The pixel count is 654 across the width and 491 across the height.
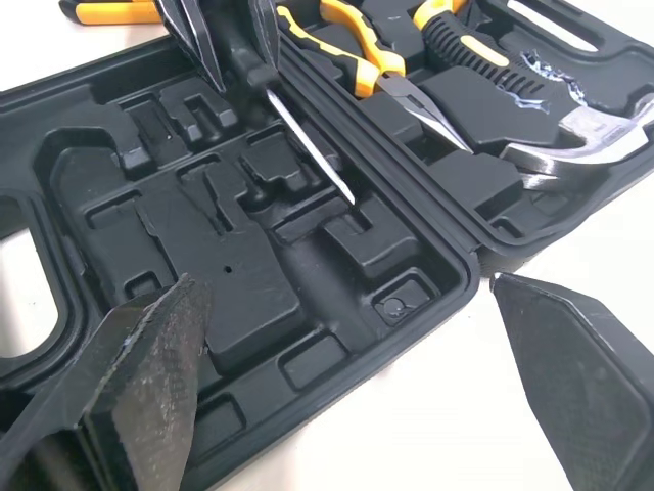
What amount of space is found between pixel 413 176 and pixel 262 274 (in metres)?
0.08

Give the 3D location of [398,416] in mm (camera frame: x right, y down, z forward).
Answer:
(25, 61, 144)

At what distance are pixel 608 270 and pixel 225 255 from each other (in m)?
0.17

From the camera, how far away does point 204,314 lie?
0.10 m

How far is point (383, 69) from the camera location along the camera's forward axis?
22.3 centimetres

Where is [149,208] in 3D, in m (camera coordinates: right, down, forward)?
(-0.081, -0.018, 0.182)

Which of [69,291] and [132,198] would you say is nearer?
[69,291]

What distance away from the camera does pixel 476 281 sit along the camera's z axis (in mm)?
150

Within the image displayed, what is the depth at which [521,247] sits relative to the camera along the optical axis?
0.524ft

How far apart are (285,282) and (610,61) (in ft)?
0.75

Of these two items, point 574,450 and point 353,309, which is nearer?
point 574,450

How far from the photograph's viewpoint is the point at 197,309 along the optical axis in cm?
9.0

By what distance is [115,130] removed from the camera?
20.6 centimetres

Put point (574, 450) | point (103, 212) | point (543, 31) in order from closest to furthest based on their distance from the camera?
point (574, 450), point (103, 212), point (543, 31)

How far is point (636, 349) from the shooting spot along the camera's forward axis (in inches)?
2.39

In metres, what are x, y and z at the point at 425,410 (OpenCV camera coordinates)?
(0.036, 0.060, 0.145)

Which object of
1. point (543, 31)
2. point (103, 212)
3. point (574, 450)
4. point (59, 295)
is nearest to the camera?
point (574, 450)

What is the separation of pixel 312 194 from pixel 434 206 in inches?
2.24

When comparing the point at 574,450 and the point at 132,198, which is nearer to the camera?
the point at 574,450

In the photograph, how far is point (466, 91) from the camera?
0.21 m

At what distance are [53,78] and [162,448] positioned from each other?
0.761 feet

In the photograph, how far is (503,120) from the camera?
202mm

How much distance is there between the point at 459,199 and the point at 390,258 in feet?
0.13
